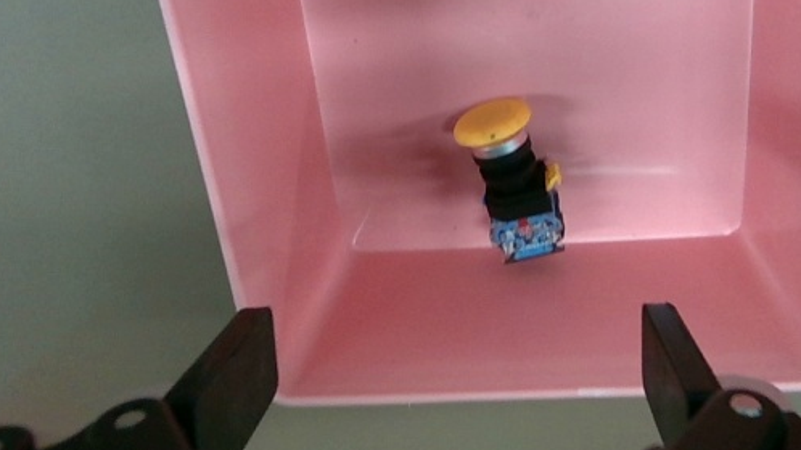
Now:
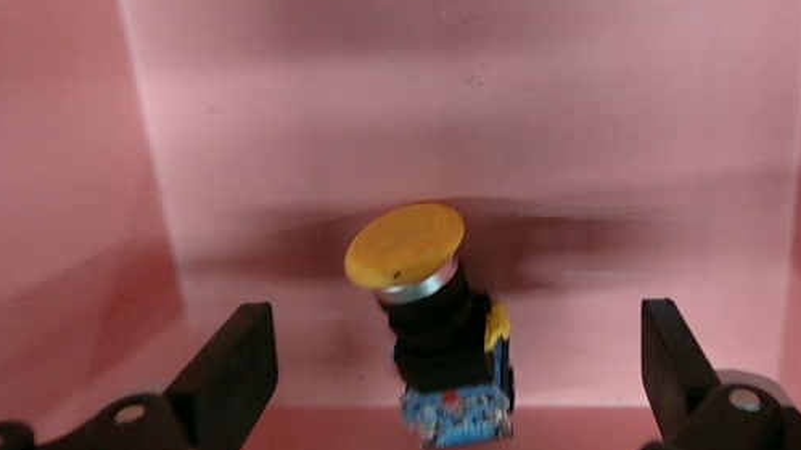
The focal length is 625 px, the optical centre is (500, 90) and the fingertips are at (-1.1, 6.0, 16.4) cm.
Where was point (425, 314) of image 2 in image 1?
[506, 167]
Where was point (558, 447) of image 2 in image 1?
[594, 260]
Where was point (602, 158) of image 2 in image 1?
[620, 69]
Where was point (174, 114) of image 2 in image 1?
[329, 45]
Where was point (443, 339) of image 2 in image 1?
[518, 184]
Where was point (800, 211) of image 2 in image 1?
[752, 109]
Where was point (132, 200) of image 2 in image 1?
[306, 110]
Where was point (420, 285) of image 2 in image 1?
[503, 145]
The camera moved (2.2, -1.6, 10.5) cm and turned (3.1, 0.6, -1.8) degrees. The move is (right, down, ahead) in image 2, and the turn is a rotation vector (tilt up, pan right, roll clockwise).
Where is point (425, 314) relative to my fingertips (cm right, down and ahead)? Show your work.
In image 1: (506, 167)
Lens distortion: small
Without the rotation = (506, 167) rotated by (-3.1, -0.6, 1.8) degrees = (497, 202)
Shift in y = 202 - 314 = -112 px
Pixels from centre = 202 - 90 = 112 px
Depth = (focal length * move down - pixels from centre * move ahead) / shift = (625 * (-1.6) - 112 * 10.5) / (-112) = (-1000 - 1176) / (-112) = -2176 / (-112) = 19.4 cm
Right of the camera = (x - centre x) * depth / focal length = (425 - 500) * 19.4 / 625 = -2.3 cm
Down from the camera = (y - centre y) * depth / focal length = (314 - 90) * 19.4 / 625 = 7.0 cm
From the fingertips = (right, down, depth) - fingertips = (-2.3, 7.0, 19.4) - (-1.1, 6.0, 16.4) = (-1.2, 1.0, 3.0) cm
Between the fingers? no
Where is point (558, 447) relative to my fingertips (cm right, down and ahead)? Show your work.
In image 1: (594, 260)
Lens distortion: small
Without the rotation = (594, 260) rotated by (-3.1, -0.6, 1.8) degrees = (583, 299)
Shift in y = 299 - 447 = -148 px
Pixels from centre = 299 - 90 = 209 px
Depth = (focal length * move down - pixels from centre * move ahead) / shift = (625 * (-1.6) - 209 * 10.5) / (-148) = (-1000 - 2194.5) / (-148) = -3194.5 / (-148) = 21.6 cm
Right of the camera ≈ 2.0 cm
Down from the camera ≈ 12.5 cm
From the fingertips = (right, down, depth) - fingertips = (2.0, 12.5, 21.6) - (-1.1, 6.0, 16.4) = (3.1, 6.5, 5.2) cm
Between the fingers? no
